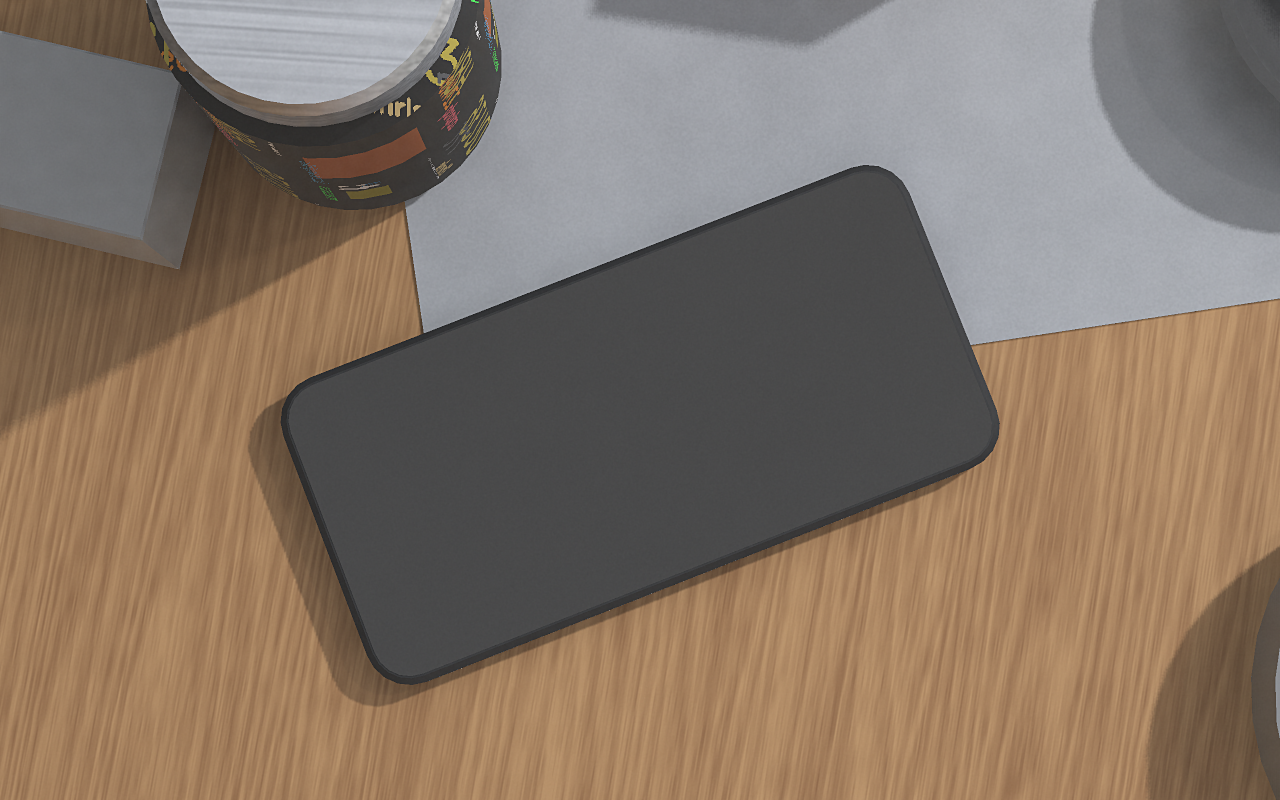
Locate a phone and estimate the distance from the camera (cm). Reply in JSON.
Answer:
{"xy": [639, 424], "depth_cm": 62.1}

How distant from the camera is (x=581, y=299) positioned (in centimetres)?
62.4

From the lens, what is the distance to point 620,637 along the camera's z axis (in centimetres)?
62.6

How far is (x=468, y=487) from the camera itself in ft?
2.04

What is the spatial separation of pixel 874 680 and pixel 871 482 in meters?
0.04

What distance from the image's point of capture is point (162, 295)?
63.3 centimetres

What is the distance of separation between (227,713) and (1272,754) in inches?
9.22

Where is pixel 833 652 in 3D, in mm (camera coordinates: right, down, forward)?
(44, 57, 626)

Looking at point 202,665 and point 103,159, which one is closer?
point 103,159

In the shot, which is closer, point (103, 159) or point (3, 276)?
point (103, 159)

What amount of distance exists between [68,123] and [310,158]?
63 mm

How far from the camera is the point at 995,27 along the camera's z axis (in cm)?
63.7

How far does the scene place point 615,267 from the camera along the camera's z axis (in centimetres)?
62.4

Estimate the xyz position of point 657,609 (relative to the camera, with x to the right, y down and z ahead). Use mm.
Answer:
(4, 48, 627)

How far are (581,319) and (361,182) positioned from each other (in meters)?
0.06

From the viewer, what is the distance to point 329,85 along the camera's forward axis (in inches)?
20.67

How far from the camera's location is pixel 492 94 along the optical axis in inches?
24.25
